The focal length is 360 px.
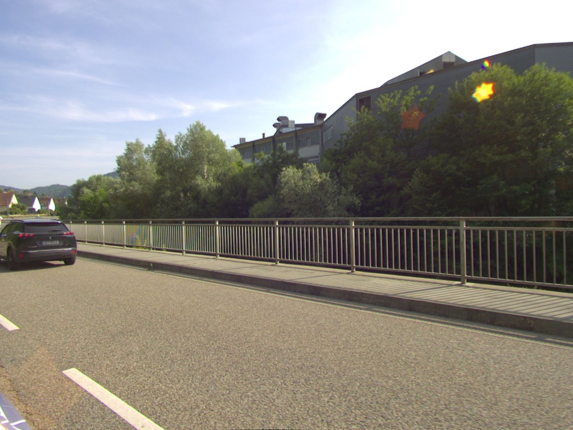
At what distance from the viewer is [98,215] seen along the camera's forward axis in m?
67.7

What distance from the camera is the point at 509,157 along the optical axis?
23.4 meters

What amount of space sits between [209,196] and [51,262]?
99.8 ft

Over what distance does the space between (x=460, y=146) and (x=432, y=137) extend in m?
3.89

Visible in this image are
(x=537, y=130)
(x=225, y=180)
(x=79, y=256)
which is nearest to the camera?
(x=79, y=256)

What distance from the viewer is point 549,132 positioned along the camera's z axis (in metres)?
26.3

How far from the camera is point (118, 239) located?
15.4 m

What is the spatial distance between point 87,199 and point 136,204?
29954mm

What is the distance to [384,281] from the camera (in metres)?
30.3

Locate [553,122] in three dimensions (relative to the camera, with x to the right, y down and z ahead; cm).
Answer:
(2078, -703, 2870)

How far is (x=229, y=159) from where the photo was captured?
4515 cm

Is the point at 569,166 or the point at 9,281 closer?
the point at 9,281

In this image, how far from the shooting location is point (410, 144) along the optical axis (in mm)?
31772

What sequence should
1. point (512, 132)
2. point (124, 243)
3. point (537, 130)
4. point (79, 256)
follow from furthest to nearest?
point (537, 130) → point (512, 132) → point (124, 243) → point (79, 256)

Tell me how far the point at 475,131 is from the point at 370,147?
8.05 metres

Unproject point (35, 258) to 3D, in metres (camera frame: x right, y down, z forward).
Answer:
(-6.73, 1.14, 9.34)

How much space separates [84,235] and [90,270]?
3.51 ft

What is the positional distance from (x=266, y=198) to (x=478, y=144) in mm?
20325

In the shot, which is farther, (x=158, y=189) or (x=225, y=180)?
(x=225, y=180)

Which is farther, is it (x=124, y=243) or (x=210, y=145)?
(x=210, y=145)

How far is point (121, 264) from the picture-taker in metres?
11.9

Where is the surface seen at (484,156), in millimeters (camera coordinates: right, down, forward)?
(13678, -3966, 25330)

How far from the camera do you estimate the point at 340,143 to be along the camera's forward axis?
39171 mm
